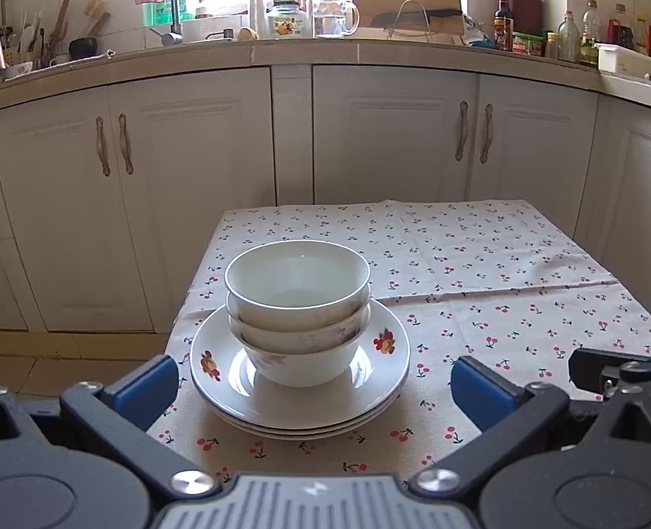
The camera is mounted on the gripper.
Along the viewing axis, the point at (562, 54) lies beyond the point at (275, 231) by 39.5 cm.
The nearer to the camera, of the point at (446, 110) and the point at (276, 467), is the point at (276, 467).
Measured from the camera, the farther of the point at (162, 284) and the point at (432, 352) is the point at (162, 284).
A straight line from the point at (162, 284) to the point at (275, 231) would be 54.7 cm long.
